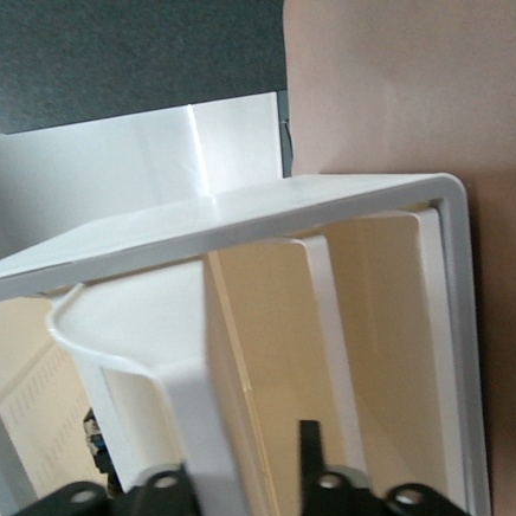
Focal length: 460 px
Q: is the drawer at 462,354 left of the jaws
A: No.
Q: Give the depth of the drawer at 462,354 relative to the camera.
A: 27.3 cm.
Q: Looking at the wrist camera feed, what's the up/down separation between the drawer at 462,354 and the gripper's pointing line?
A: Up 1.4 cm.
